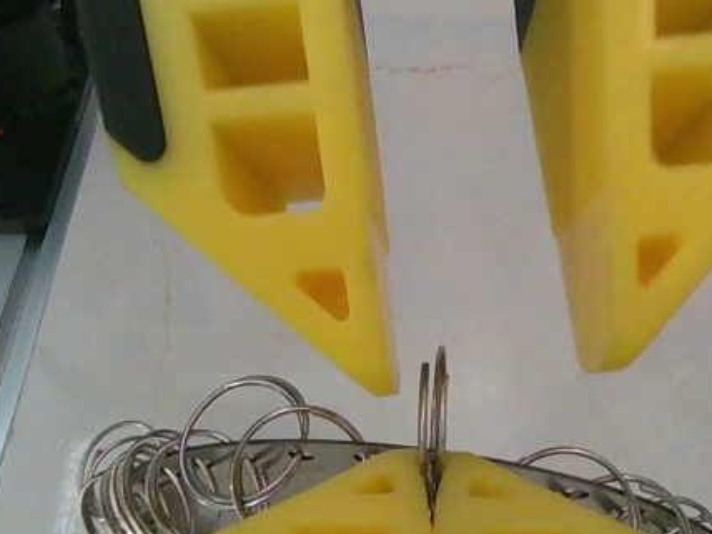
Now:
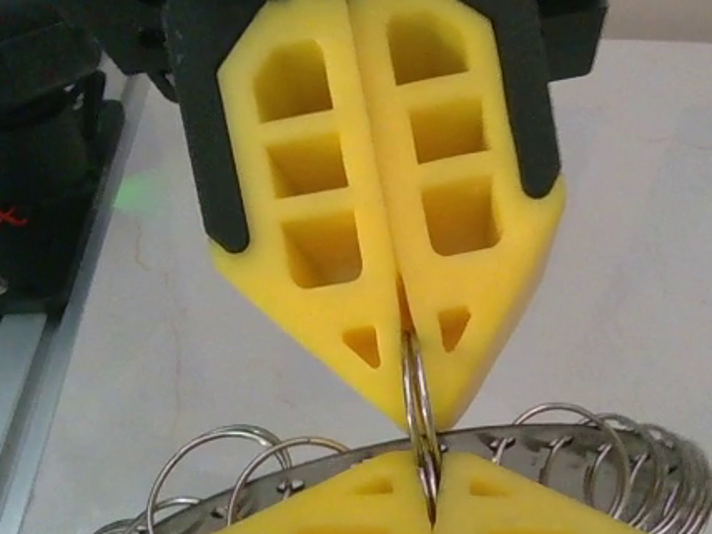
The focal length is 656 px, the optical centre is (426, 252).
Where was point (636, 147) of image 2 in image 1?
hidden
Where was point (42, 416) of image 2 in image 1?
[23, 344]
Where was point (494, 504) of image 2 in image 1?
on the gripper
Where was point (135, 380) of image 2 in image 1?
[122, 308]
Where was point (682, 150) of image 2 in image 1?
out of view
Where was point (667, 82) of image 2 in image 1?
hidden
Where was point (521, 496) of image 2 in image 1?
on the gripper
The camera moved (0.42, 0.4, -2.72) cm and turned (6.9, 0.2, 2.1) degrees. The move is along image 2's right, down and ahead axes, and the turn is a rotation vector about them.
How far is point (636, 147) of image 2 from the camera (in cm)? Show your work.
In image 1: hidden, so can't triangulate
Depth by eye: about 52.2 cm
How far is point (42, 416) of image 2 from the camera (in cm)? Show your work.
In image 1: (23, 344)
Lens distortion: small
Corrected for the turn = (23, 344) rotated by (-6.9, -0.2, -2.1) degrees = (14, 442)
Shift in x = 14 - 42 = -28 px
Pixels from centre = 14 - 426 = -412 px
Depth = (focal length * move right - pixels from centre * move ahead) / shift = (656 * 0.42 - (-412) * (-2.72)) / (-28) = (275.52 - 1120.64) / (-28) = -845.12 / (-28) = 30.2 cm
